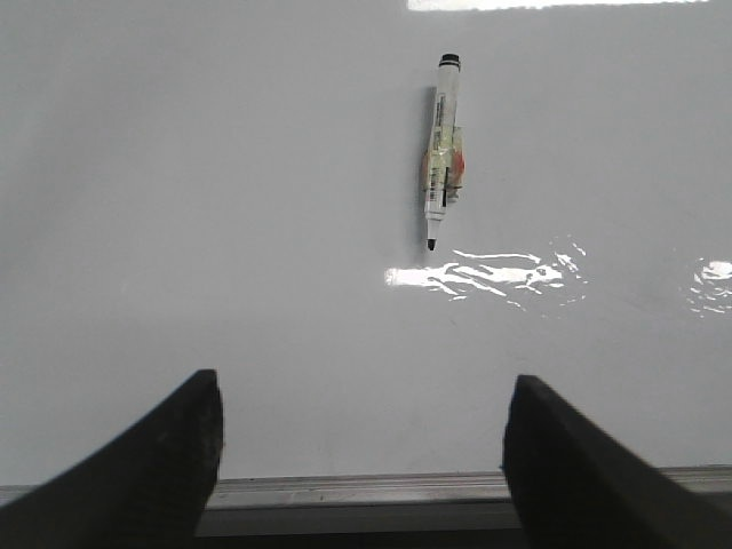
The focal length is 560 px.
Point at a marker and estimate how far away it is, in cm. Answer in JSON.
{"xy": [443, 151], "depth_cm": 38.9}
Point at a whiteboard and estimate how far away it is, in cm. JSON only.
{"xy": [212, 208], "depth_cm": 40.6}
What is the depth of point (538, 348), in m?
0.403
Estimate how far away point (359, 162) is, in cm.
41.2
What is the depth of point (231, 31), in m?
0.419
